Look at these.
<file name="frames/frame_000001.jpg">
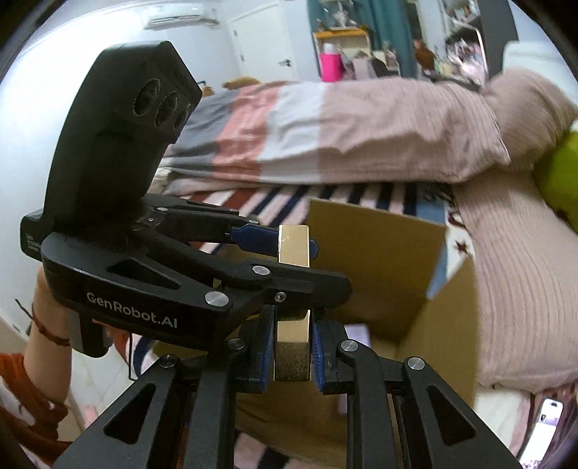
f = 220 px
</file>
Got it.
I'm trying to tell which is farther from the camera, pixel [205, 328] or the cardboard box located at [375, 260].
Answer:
The cardboard box located at [375, 260].
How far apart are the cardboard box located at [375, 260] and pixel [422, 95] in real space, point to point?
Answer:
43.1 cm.
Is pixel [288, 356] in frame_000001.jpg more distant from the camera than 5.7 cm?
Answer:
Yes.
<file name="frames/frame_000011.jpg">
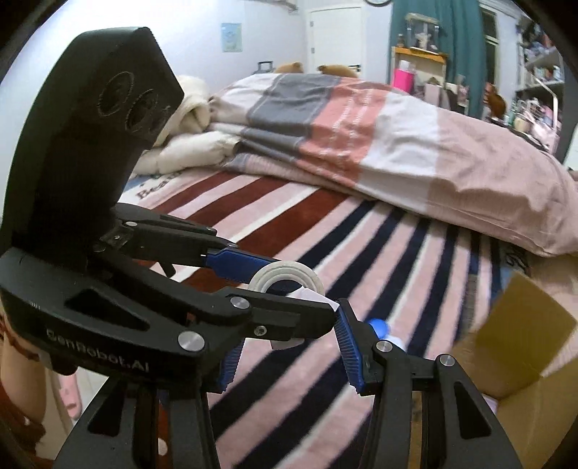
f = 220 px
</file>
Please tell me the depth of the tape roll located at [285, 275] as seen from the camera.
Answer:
11.6 cm.
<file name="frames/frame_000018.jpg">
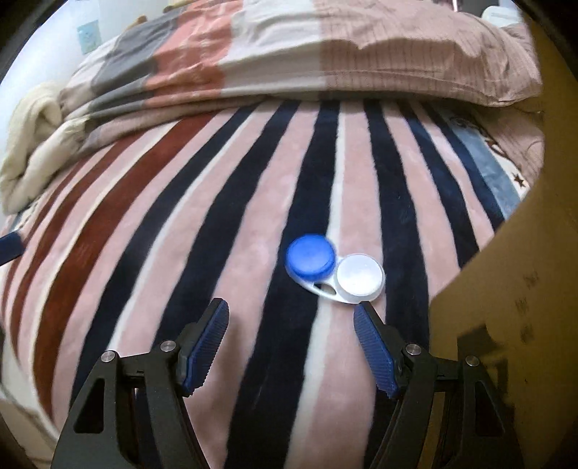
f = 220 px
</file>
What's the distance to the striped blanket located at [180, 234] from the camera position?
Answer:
16.5 cm.
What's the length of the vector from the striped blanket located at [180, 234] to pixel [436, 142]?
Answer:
32.9 cm.
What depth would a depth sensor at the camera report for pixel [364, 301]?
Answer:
11.0 cm.
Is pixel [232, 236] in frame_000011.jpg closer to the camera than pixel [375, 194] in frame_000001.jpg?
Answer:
Yes.
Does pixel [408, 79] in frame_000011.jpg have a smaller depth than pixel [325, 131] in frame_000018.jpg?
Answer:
No.
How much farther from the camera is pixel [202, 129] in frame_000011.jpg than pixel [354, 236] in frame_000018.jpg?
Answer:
46.6 cm.
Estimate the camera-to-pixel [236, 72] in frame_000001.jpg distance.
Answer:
248.8 cm.
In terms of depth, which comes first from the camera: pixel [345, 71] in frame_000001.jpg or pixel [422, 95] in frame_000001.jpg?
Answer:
Pixel [422, 95] in frame_000001.jpg.
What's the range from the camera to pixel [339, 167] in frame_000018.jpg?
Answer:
20.0 cm.
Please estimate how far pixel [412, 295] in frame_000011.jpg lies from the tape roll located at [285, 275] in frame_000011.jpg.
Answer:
26.8 cm.
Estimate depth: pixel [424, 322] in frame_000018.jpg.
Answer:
11.2 cm.
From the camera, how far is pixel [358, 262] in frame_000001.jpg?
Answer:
20.1 cm.
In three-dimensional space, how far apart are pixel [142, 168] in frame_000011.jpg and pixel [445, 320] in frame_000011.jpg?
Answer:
88.7 cm.
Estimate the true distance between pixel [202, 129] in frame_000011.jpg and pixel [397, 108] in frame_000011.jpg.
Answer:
59.0 cm.
